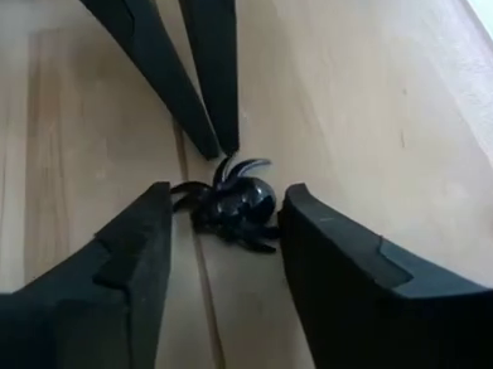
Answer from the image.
(1) How big is the gap between the gripper tips and the black spider? Use inches.
Solution: 0.3 in
